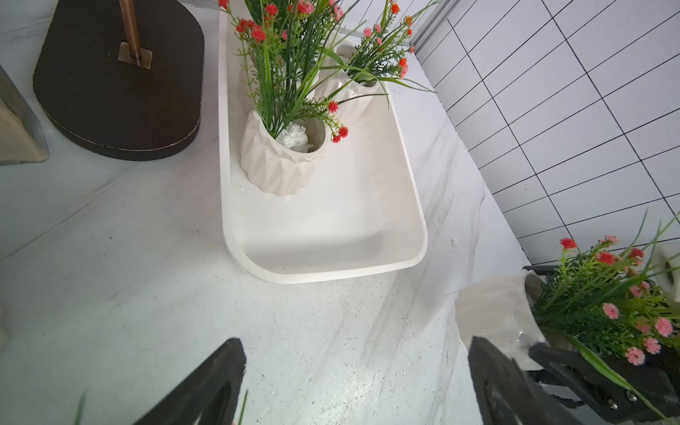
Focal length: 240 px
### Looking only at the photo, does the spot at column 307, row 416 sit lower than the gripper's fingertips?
Yep.

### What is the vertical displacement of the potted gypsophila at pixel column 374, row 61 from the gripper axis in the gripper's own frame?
Around 114 millimeters up, I think.

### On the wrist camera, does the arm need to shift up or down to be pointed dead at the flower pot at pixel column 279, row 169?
It has to go up to point at the flower pot at pixel column 279, row 169.

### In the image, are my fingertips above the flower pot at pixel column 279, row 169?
Nope.

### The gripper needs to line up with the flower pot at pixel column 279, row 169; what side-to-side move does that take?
My estimate is 75 millimeters left.

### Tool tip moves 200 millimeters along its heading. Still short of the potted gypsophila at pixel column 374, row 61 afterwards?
Yep

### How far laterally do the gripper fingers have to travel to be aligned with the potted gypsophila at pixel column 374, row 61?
Estimate: 33 millimeters right.

